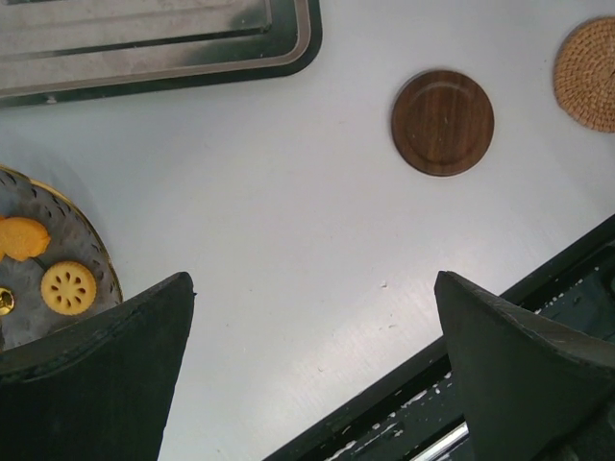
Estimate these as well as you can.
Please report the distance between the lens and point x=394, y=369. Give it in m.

About 0.373m.

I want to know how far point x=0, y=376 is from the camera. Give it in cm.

Its depth is about 6.2cm.

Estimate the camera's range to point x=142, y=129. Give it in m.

The camera is 0.353m from point x=142, y=129.

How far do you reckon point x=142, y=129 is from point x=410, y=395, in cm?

Estimated: 33.4cm.

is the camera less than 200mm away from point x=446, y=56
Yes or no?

no

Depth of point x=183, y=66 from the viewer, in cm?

34.8cm.

